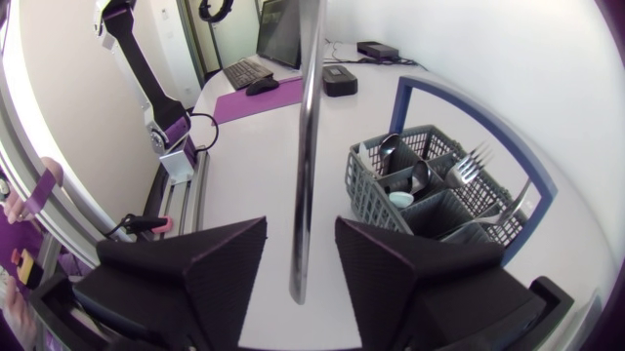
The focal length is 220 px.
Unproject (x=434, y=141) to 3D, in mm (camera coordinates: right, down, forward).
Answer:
(198, -34, 295)

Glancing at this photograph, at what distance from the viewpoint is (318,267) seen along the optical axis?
0.282 m

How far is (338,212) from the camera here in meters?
0.350

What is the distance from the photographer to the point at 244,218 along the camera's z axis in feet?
1.188

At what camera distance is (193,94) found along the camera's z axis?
2.533 meters

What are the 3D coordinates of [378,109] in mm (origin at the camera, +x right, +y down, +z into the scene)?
(208, -152, 580)

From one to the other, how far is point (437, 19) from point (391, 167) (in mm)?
788

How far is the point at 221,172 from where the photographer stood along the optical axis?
465 millimetres

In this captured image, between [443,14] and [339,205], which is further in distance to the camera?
[443,14]

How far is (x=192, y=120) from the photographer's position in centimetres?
70.0

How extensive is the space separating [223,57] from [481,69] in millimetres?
4404

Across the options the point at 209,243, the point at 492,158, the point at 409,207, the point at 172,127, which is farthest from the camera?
the point at 492,158

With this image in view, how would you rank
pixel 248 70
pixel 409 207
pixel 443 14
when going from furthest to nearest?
1. pixel 248 70
2. pixel 443 14
3. pixel 409 207

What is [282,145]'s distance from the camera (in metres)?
0.505

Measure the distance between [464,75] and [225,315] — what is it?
36.59 inches

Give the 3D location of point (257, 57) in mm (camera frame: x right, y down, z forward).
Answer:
(-299, -695, 1297)

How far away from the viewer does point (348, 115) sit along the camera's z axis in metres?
0.574

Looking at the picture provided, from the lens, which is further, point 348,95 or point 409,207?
point 348,95

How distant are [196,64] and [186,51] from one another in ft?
0.848

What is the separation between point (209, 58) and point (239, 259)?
473.5 cm

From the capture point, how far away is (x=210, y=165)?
48.8cm

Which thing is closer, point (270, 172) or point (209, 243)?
point (209, 243)

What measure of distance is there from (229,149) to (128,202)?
129.5 cm
